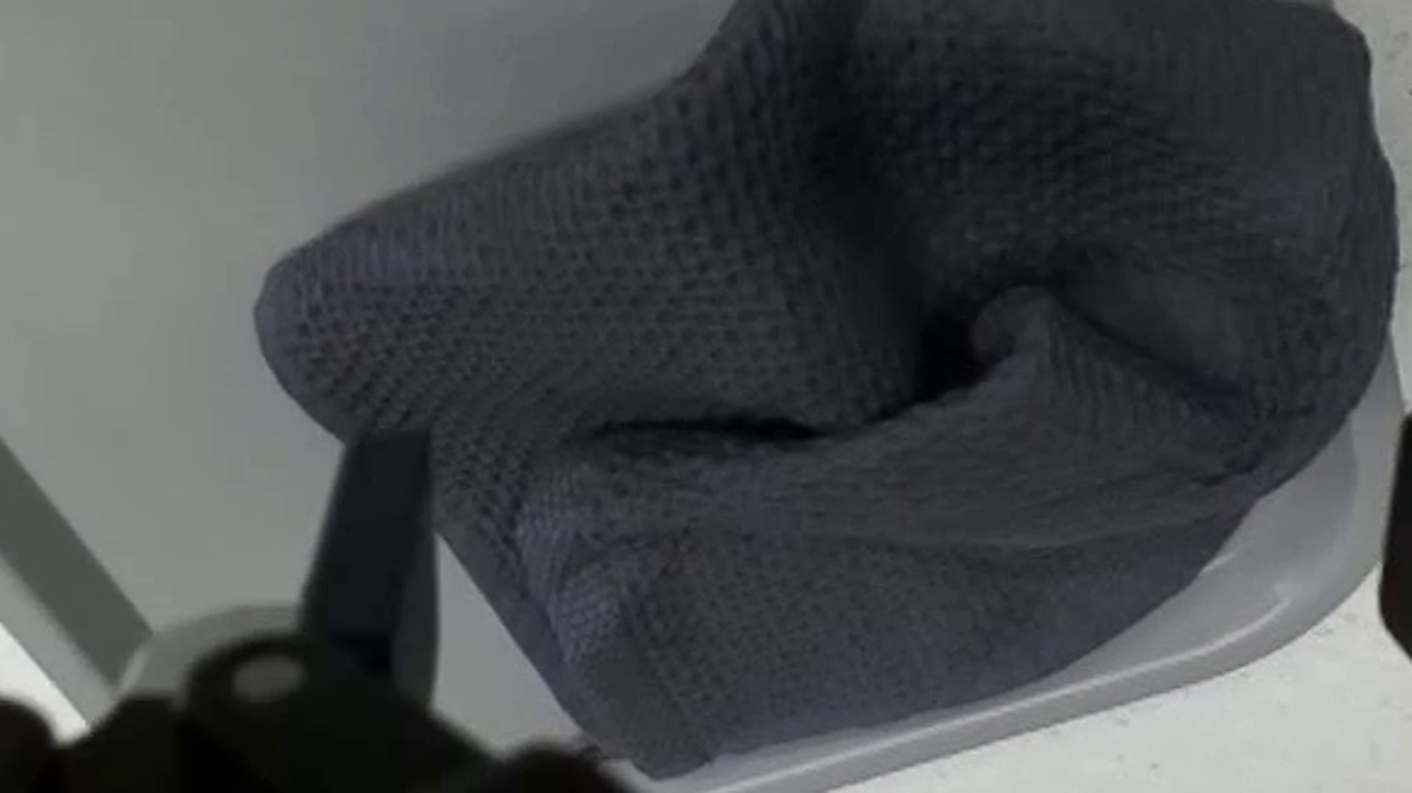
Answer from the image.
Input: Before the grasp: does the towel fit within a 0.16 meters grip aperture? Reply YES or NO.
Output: NO
